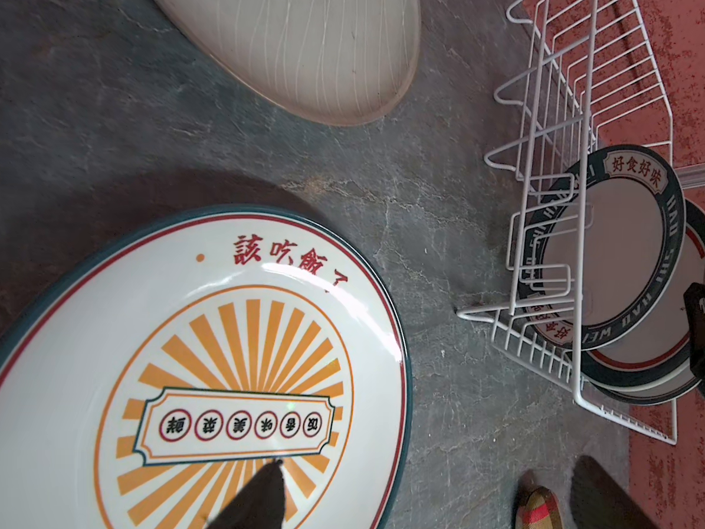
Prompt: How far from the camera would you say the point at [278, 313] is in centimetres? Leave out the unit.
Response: 22

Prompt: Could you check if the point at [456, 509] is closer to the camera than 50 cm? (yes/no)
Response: yes

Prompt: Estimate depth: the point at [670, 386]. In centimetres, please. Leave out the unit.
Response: 34

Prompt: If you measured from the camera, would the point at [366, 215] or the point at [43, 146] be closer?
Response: point at [43, 146]

